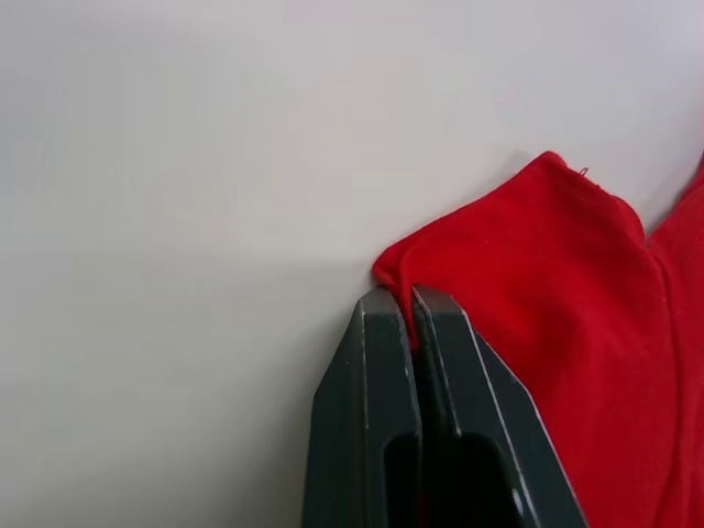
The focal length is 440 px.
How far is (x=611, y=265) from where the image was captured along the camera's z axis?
116 millimetres

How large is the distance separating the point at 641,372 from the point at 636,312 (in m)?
0.01

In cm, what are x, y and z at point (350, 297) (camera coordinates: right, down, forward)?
(0.0, 0.8, 9.9)

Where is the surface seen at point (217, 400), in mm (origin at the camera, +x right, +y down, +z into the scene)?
(-26, 27, 84)

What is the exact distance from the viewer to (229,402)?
85 mm

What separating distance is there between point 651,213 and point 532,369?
3.34 inches

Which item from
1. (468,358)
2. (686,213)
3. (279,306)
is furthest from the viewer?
(686,213)

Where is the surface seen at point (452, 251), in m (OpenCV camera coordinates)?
(0.024, -0.003, 0.104)

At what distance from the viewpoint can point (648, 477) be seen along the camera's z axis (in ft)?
0.33

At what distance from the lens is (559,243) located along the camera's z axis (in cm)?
11.6

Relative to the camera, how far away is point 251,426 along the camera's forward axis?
3.33 inches

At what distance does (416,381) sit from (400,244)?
42mm

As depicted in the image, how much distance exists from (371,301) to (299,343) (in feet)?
0.07

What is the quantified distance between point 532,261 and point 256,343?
0.07 metres

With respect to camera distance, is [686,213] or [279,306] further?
[686,213]

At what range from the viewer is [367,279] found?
4.02 inches

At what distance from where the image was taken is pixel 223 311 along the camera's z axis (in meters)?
0.09

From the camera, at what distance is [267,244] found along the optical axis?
95 millimetres

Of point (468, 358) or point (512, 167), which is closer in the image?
point (468, 358)

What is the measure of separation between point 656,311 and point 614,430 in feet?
0.12

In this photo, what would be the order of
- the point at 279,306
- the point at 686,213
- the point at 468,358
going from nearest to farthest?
the point at 468,358, the point at 279,306, the point at 686,213

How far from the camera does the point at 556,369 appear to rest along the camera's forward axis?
0.10 m
